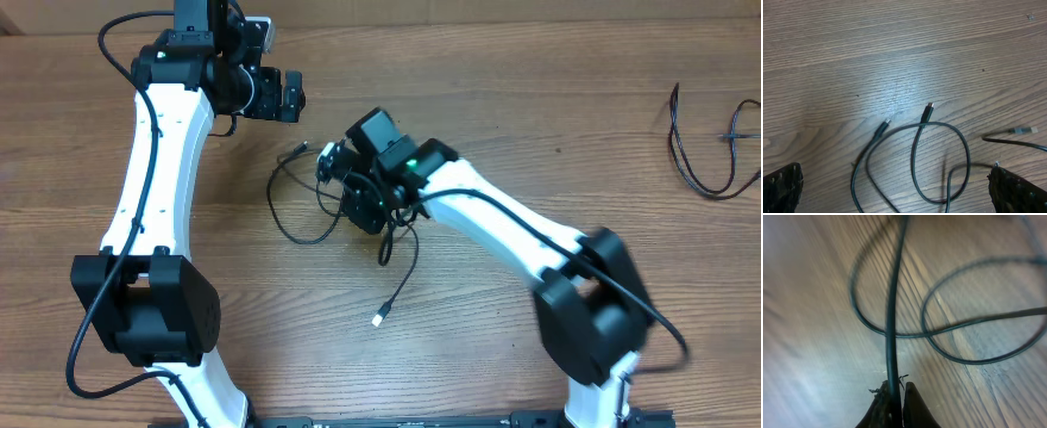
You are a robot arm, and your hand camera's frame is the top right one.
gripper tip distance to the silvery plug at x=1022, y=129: 0.309m
